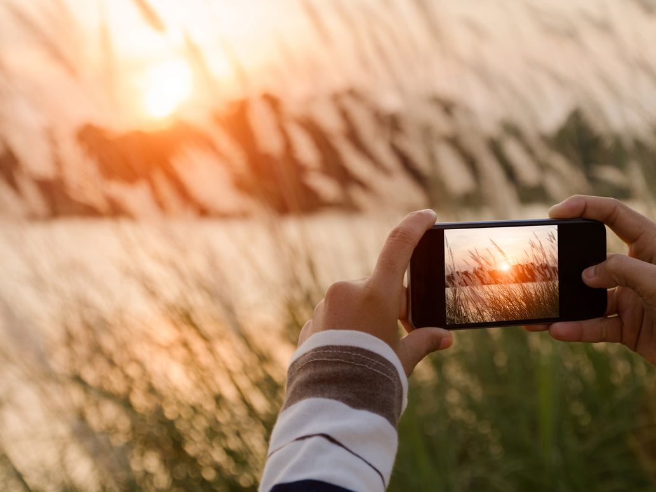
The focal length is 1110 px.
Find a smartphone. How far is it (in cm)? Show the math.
Pixel: (505, 274)
Edge pixels: (407, 282), (604, 259)
Size in pixels = √((604 - 407)² + (282 - 259)²) = 198 px
Real size ≈ 12.3 cm
Distance from the camera = focal length × real size / size in pixels = 1110 × 12.3 / 198 = 69.0 cm
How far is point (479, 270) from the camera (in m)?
0.68
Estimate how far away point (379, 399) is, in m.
0.55
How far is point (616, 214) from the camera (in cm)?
69.5
